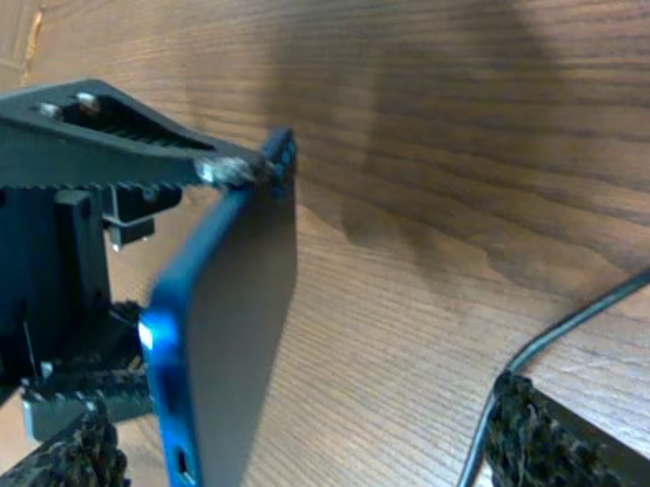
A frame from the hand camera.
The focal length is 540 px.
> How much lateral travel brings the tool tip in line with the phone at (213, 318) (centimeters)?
1.6 to the left
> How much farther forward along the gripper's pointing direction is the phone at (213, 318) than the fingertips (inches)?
1.2
